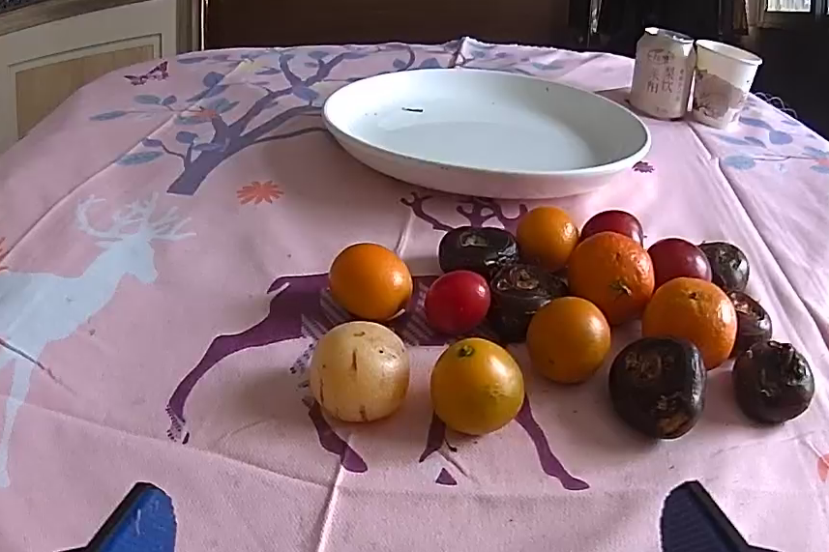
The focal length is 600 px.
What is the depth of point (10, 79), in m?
1.12
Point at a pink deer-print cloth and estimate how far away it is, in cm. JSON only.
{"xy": [39, 307], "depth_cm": 28.6}
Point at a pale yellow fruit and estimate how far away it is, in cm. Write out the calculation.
Location: (360, 372)
Edges: (358, 320), (358, 423)
Span in the image = 423 - 320 = 103 px
Real span: about 4.1 cm
Distance from the camera = focal length * real span / span in the image = 600 * 4.1 / 103 = 23.9 cm
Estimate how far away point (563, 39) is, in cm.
122.8
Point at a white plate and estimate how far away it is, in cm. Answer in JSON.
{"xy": [486, 130], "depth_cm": 48.3}
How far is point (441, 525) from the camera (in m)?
0.20
